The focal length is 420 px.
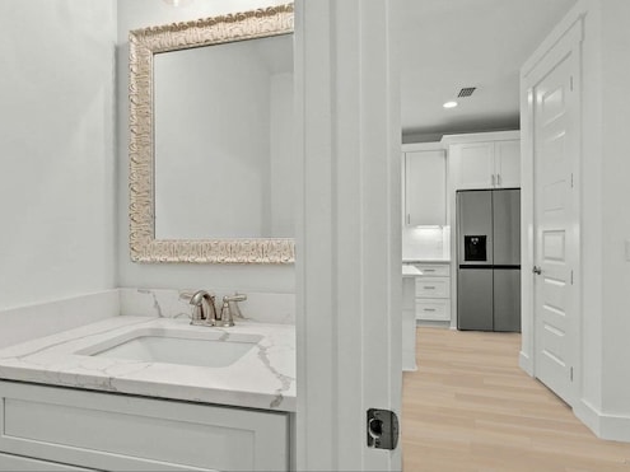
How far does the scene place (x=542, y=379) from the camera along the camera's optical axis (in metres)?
3.22

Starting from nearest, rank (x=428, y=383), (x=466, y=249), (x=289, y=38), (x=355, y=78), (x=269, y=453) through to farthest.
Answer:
(x=355, y=78)
(x=269, y=453)
(x=289, y=38)
(x=428, y=383)
(x=466, y=249)

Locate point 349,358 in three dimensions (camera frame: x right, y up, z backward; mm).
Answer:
(45, -163, -566)

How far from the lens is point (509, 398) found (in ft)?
9.57

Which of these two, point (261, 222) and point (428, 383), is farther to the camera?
point (428, 383)

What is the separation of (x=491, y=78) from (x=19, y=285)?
13.0 ft

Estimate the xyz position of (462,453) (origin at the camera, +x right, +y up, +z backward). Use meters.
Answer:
(0.73, -1.09, -2.16)

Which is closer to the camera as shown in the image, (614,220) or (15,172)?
(15,172)

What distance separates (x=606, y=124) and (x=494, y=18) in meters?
1.01

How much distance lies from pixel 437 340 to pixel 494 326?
841 mm

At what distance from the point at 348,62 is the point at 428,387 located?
2.95m

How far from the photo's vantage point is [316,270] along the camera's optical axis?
58 centimetres

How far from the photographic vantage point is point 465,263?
5080 mm

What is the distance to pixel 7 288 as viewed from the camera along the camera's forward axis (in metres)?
1.23

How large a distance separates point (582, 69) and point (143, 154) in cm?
252

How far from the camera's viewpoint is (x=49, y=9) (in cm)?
139

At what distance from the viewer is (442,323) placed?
5.32m

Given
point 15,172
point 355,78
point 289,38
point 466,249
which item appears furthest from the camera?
point 466,249

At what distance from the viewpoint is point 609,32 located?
7.79 feet

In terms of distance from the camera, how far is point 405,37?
3.03m

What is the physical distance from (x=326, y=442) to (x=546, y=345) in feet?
10.2

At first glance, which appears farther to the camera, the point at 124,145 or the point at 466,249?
the point at 466,249

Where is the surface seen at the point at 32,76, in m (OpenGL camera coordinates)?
(-0.92, 0.52, -1.32)
